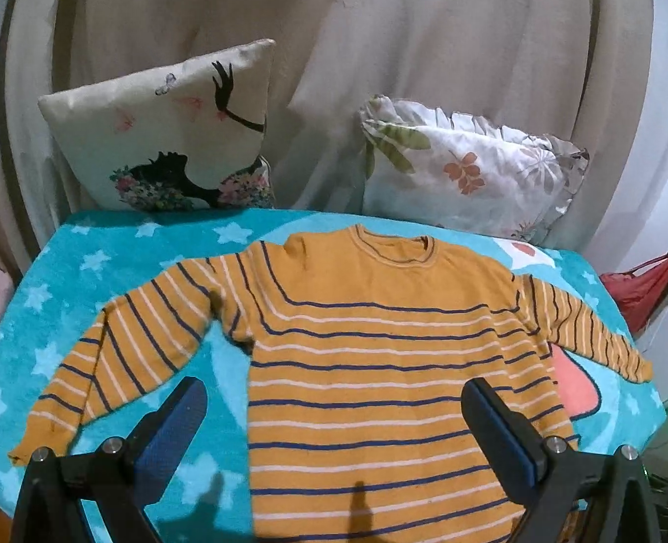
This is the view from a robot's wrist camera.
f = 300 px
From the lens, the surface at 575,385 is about 29.7 centimeters away.
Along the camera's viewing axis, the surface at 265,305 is 32.3 centimeters out.
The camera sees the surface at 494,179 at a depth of 46.2 centimeters.
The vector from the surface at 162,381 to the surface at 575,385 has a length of 50.5 centimeters.
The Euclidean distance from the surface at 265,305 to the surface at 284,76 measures 34.4 centimeters.
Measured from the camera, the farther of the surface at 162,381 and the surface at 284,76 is the surface at 284,76.
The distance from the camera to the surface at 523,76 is 38.9 centimeters.
